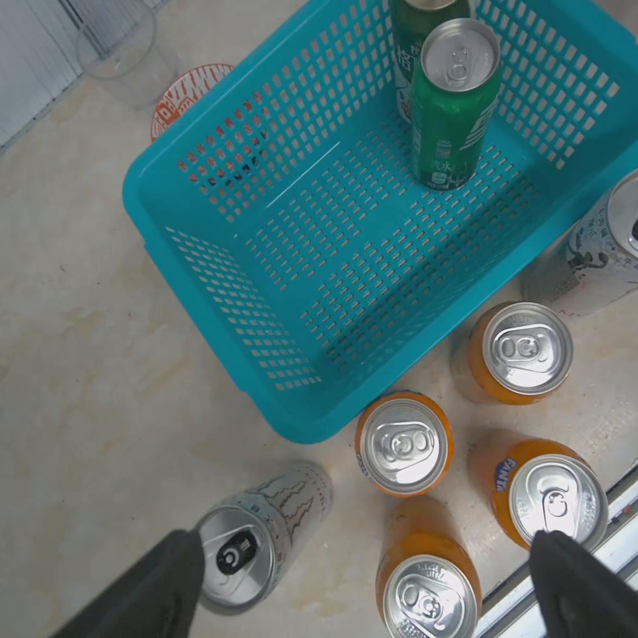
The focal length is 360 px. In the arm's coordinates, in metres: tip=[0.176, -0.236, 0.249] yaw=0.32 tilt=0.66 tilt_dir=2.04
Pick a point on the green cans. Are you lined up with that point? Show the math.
Green cans: pixel (450, 110)
Where the gripper would land if lowered vertically: (378, 461)
Gap right in the picture ~ 0.055 m
Gap up in the picture ~ 0.224 m
Picture right, in the arm's axes = (cos(yaw), sin(yaw)) = (cos(0.32), sin(0.32)) = (0.949, 0.315)
Picture up, in the arm's axes = (-sin(yaw), cos(yaw)) = (-0.315, 0.949)
Move = gap right * picture right + gap up * picture up = 0.055 * (0.949, 0.315) + 0.224 * (-0.315, 0.949) = (-0.018, 0.230) m
Target = tip + move = (0.176, -0.236) + (-0.018, 0.230) = (0.158, -0.006) m
Distance to move = sqrt((-0.018)**2 + 0.230**2) = 0.231 m
Lined up (within 0.02 m)? 0.231 >= 0.02, so no
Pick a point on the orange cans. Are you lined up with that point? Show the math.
Orange cans: pixel (405, 445)
Where the gripper would land if lowered vertically: (378, 461)
Gap right in the picture ~ 0.017 m
Gap up in the picture ~ 0.009 m
Picture right, in the arm's axes = (cos(yaw), sin(yaw)) = (cos(0.32), sin(0.32)) = (0.949, 0.315)
Picture up, in the arm's axes = (-sin(yaw), cos(yaw)) = (-0.315, 0.949)
Move = gap right * picture right + gap up * picture up = 0.017 * (0.949, 0.315) + 0.009 * (-0.315, 0.949) = (0.013, 0.014) m
Target = tip + move = (0.176, -0.236) + (0.013, 0.014) = (0.189, -0.222) m
Distance to move = sqrt(0.013**2 + 0.014**2) = 0.019 m
Lined up (within 0.02 m)? 0.019 < 0.02, so yes
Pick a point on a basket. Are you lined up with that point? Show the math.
Basket: pixel (213, 283)
Where the gripper would land if lowered vertically: (378, 461)
Gap right in the picture ~ -0.135 m
Gap up in the picture ~ 0.125 m
Picture right, in the arm's axes = (cos(yaw), sin(yaw)) = (cos(0.32), sin(0.32)) = (0.949, 0.315)
Picture up, in the arm's axes = (-sin(yaw), cos(yaw)) = (-0.315, 0.949)
Move = gap right * picture right + gap up * picture up = -0.135 * (0.949, 0.315) + 0.125 * (-0.315, 0.949) = (-0.167, 0.076) m
Target = tip + move = (0.176, -0.236) + (-0.167, 0.076) = (0.009, -0.160) m
Distance to move = sqrt((-0.167)**2 + 0.076**2) = 0.183 m
Lined up (within 0.02 m)? 0.183 >= 0.02, so no
